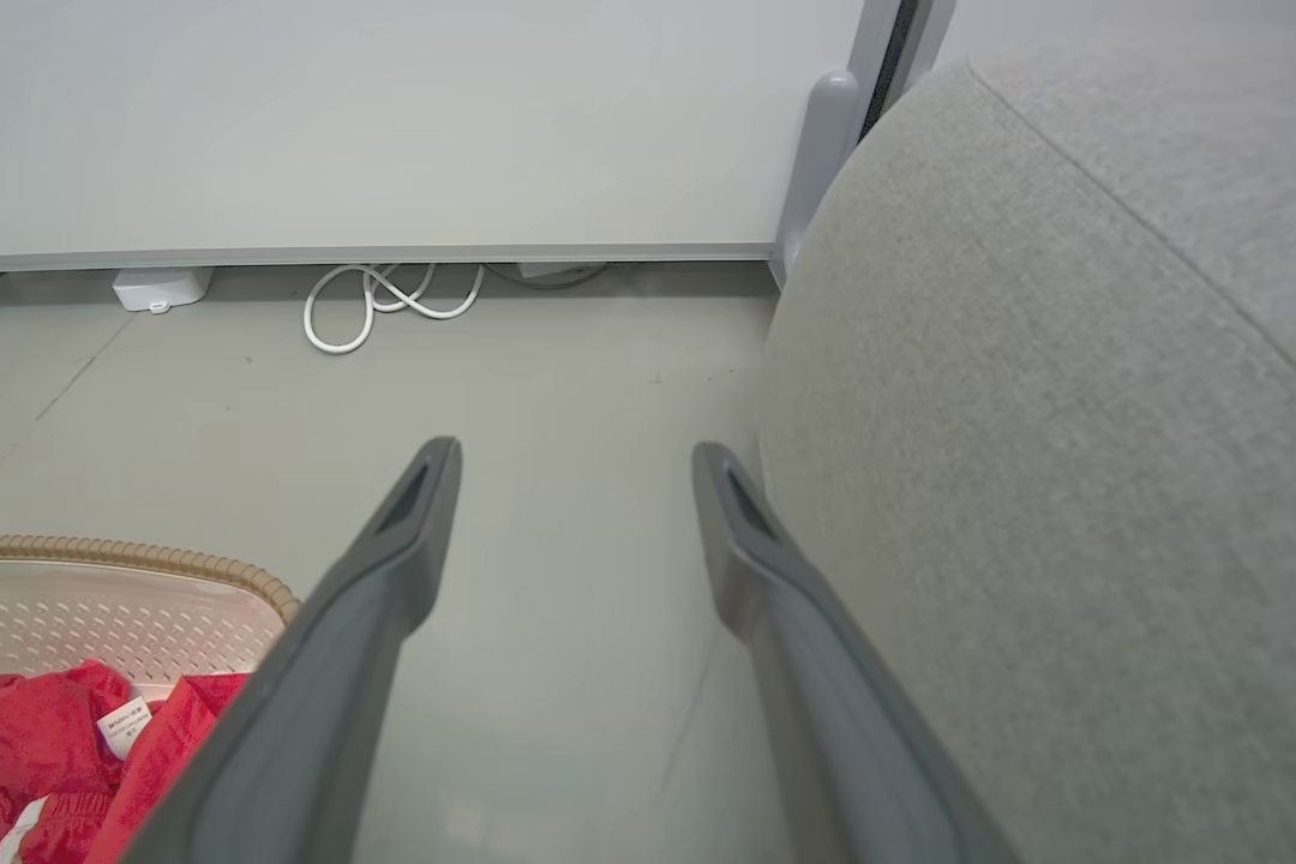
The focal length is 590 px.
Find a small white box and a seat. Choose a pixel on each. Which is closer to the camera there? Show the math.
Small white box: pixel (160, 288), depth ≈ 66.8 cm
Seat: pixel (1018, 421), depth ≈ 14.7 cm
Comparison: 14.7 < 66.8
Answer: seat
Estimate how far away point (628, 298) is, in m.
0.680
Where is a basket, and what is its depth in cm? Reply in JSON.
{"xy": [59, 564], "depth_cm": 28.9}
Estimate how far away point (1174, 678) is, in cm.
10.0
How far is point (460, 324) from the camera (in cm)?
65.3
